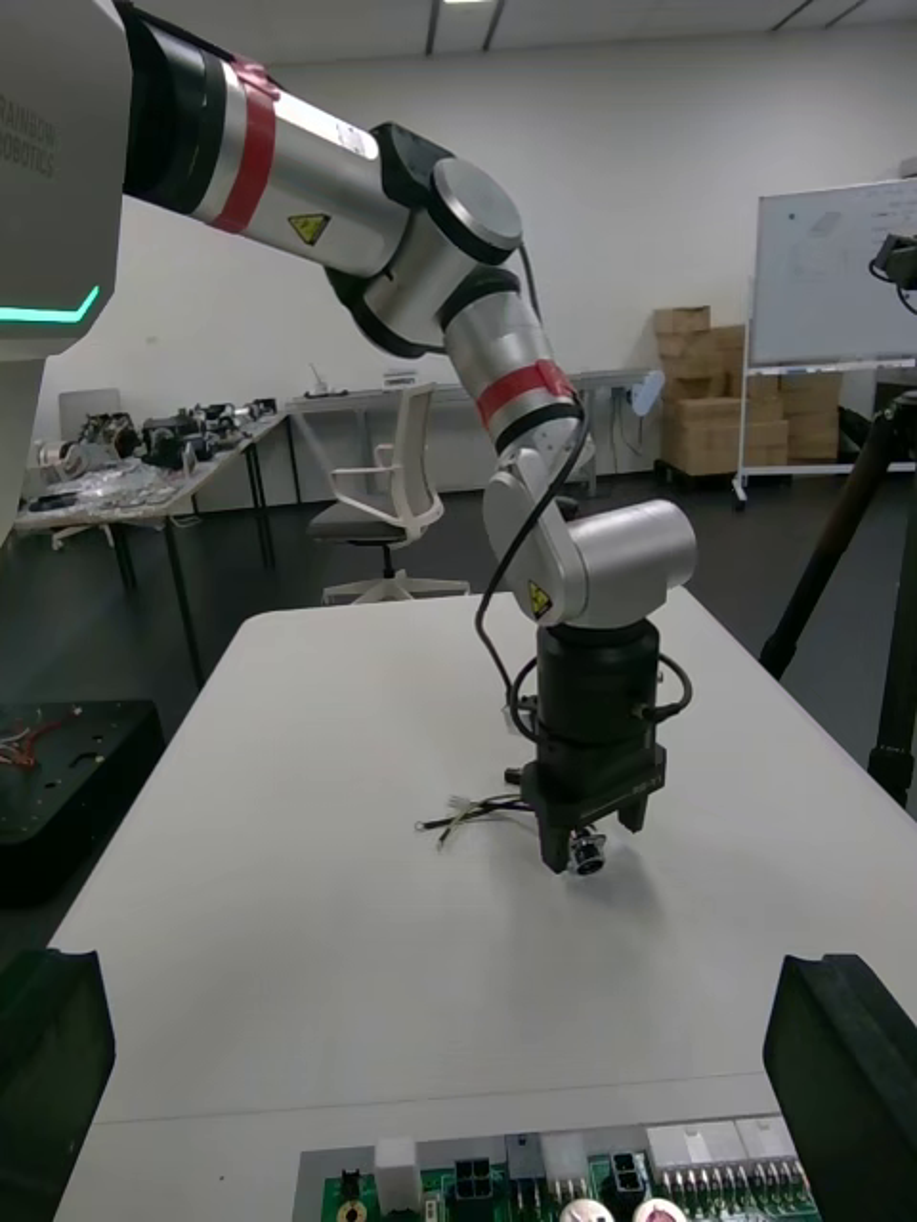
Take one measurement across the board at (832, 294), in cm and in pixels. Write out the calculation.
Real span ≈ 86.0 cm
Edges: (832, 189), (832, 363)
Apparent span = 363 − 189 = 174 px
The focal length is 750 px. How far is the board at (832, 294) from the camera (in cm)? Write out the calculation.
Depth = focal length × real span / apparent span = 750 × 86.0 / 174 = 370.7 cm
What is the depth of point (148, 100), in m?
0.400
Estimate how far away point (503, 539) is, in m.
0.549
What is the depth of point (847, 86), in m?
4.414
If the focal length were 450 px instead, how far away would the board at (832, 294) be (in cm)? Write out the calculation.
Depth = focal length × real span / apparent span = 450 × 86.0 / 174 = 222.4 cm
